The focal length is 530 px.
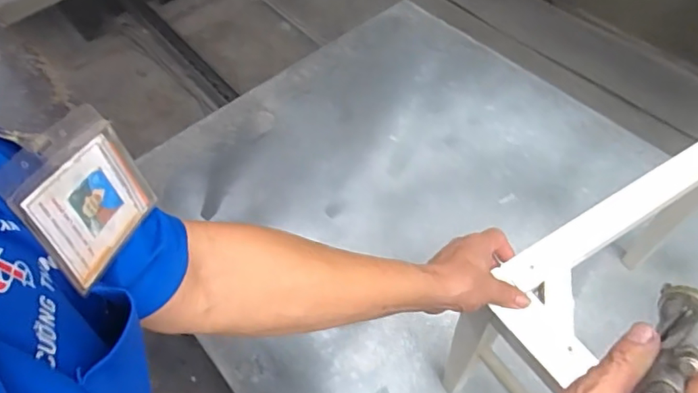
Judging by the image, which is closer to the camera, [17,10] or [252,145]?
[252,145]

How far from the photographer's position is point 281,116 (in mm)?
1350

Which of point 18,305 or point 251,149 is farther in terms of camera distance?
point 251,149

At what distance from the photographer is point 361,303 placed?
19.56 inches

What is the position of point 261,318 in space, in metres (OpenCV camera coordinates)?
(-0.073, 0.102, 0.447)

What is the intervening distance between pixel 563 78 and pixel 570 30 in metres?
0.222

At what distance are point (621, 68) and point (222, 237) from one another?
181.6 cm

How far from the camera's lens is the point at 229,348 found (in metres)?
1.032

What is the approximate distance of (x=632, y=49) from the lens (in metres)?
1.876

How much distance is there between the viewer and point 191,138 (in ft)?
4.364

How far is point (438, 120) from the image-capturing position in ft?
4.243

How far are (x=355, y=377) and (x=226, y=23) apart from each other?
166.7 cm

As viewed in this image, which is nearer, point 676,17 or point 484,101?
point 484,101

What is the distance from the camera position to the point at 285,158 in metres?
1.282

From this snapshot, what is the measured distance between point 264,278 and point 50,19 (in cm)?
218.5

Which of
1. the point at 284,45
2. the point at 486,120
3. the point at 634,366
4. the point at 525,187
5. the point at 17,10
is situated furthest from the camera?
the point at 284,45

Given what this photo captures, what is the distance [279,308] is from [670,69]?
1.801 meters

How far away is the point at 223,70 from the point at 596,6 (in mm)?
1423

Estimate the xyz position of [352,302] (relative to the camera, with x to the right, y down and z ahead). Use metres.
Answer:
(0.003, 0.096, 0.489)

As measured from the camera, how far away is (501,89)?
1335 mm

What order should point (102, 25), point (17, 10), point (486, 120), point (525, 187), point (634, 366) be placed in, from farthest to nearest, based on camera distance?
point (102, 25) > point (17, 10) > point (486, 120) > point (525, 187) > point (634, 366)

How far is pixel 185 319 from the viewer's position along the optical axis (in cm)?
41.1

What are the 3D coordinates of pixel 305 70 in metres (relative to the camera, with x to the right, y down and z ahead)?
(-0.120, -0.345, 1.447)
